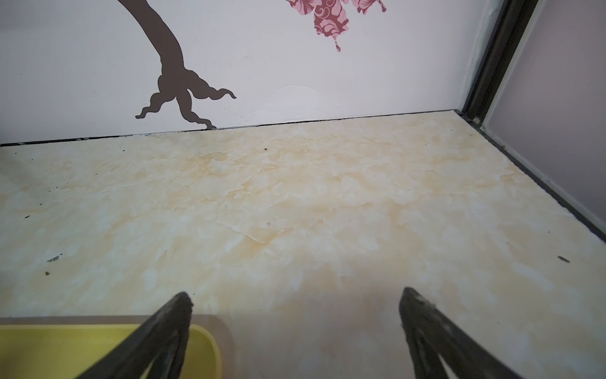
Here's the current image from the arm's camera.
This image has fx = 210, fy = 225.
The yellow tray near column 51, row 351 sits 233 mm from the gripper's fingertips.
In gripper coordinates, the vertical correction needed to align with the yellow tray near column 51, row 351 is 108 mm down.
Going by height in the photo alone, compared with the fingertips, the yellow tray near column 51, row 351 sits lower.
